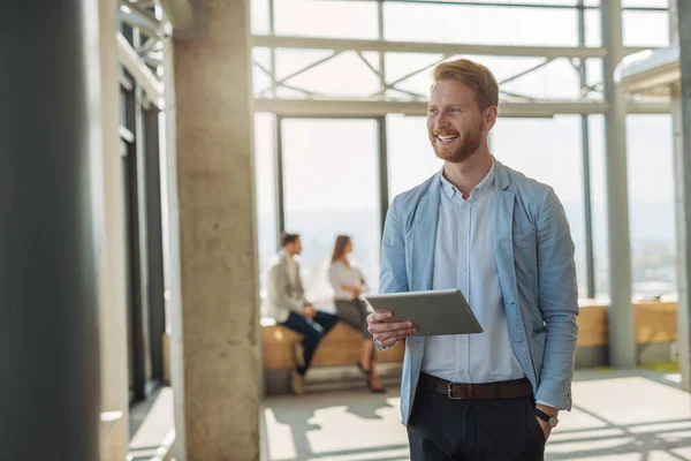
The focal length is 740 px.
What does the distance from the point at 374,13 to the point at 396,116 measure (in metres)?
1.27

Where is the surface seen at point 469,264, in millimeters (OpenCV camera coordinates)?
(327, 90, 1948)

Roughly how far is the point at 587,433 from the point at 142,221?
4767mm

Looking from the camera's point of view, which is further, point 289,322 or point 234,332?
point 289,322

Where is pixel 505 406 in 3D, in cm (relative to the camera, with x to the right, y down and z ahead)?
(41, 45, 188)

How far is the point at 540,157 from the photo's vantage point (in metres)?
9.36

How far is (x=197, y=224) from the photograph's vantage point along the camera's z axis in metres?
4.62

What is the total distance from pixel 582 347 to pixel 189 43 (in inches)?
246

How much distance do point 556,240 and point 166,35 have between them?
11.2ft

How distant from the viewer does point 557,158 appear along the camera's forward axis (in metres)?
9.36

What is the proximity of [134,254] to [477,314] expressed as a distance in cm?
601

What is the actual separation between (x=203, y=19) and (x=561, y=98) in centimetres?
574

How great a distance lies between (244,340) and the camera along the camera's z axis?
4.69 m

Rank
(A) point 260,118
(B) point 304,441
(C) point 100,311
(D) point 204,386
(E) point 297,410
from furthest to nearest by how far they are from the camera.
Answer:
(A) point 260,118, (E) point 297,410, (B) point 304,441, (D) point 204,386, (C) point 100,311

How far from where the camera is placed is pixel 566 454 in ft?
16.8

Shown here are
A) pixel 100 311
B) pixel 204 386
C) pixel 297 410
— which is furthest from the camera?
pixel 297 410

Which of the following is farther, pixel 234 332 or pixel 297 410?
pixel 297 410

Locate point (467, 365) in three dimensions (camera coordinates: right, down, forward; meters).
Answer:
(0.31, 0.35, 1.91)

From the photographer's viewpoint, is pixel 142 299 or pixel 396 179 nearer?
pixel 142 299

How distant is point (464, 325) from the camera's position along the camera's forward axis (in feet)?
5.88

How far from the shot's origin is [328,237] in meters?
8.63

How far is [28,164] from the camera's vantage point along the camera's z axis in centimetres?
131

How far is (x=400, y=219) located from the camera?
206cm
